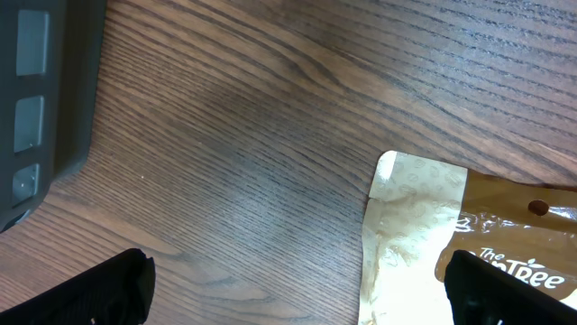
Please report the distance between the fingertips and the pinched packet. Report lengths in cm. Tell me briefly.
The pinched packet sits 10.7 cm from the gripper's fingertips.
